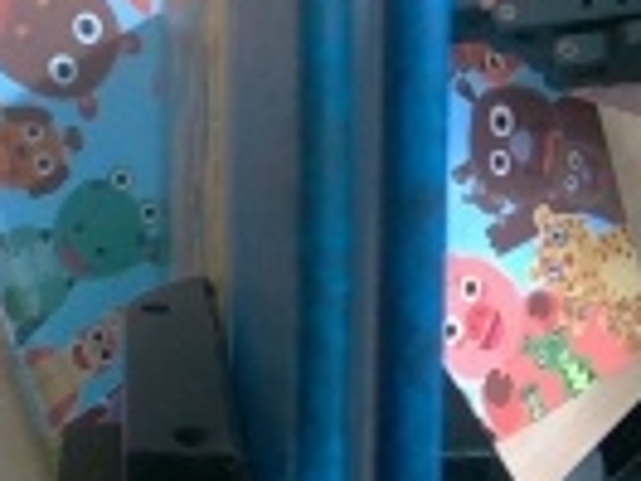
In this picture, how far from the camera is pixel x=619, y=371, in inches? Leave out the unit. 19.4
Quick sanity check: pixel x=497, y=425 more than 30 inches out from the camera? no
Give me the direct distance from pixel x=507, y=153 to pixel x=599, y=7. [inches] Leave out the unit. 3.4
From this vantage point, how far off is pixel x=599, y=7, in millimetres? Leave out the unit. 356
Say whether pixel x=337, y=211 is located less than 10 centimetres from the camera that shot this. yes
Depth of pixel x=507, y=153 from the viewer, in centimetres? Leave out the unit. 43.0
